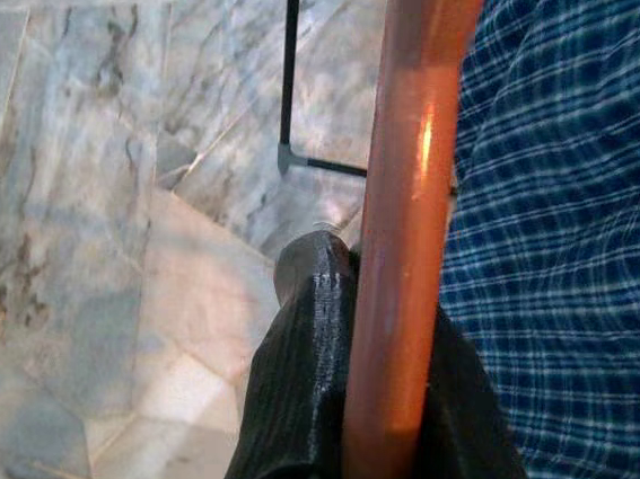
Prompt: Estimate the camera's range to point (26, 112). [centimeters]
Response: It's 86.9 cm away.

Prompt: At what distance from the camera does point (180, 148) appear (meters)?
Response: 0.853 m, roughly.

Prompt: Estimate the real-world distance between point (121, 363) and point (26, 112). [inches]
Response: About 20.7 in apart.

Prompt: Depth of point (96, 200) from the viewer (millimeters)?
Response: The camera is 816 mm from point (96, 200).

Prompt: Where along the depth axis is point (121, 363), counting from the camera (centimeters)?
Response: Roughly 73.3 cm.

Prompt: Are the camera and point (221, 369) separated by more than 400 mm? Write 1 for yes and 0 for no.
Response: 1

